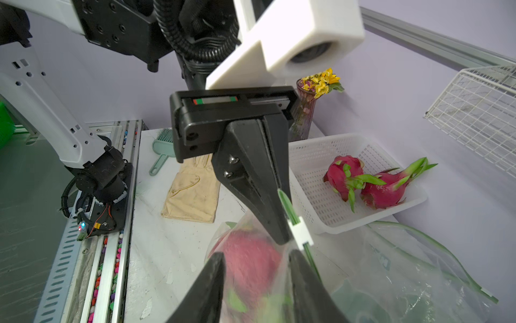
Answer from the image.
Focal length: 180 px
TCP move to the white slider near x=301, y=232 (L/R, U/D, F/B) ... Right 2.4 cm, up 1.2 cm and forward 0.7 cm.
